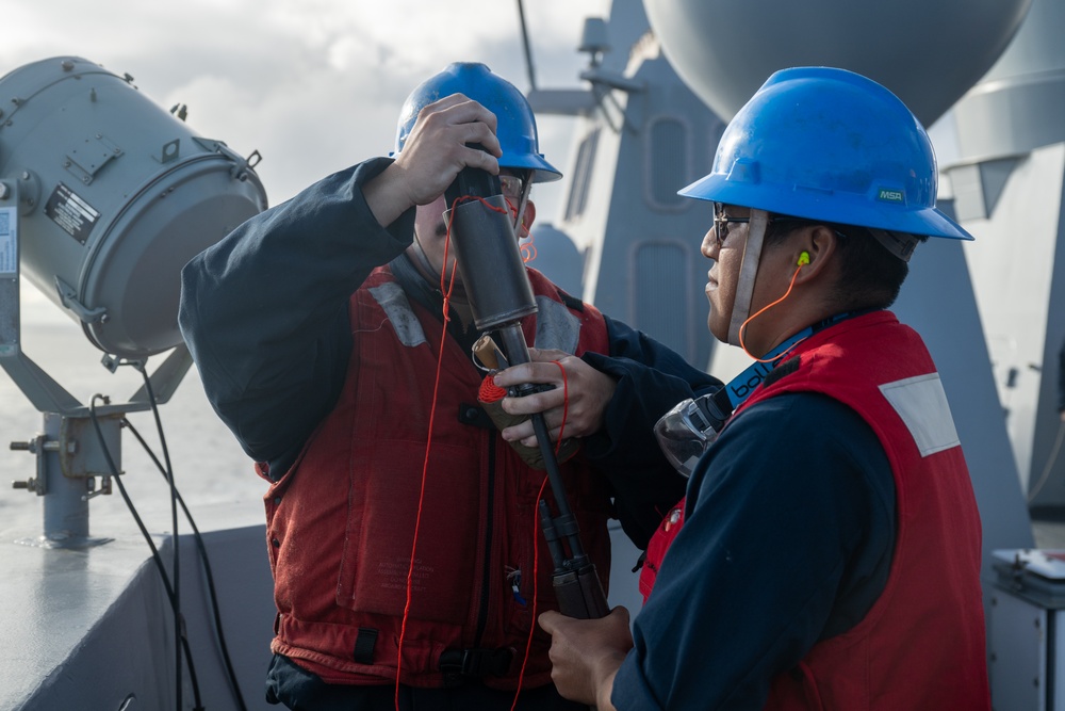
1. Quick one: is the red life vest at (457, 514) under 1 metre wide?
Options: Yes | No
Yes
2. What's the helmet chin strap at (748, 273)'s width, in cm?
1.9 centimetres
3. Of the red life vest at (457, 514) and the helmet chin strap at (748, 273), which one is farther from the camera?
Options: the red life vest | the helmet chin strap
the red life vest
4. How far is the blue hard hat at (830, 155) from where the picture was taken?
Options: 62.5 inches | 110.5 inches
62.5 inches
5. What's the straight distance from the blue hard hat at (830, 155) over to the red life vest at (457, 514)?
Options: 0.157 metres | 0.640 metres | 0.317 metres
0.640 metres
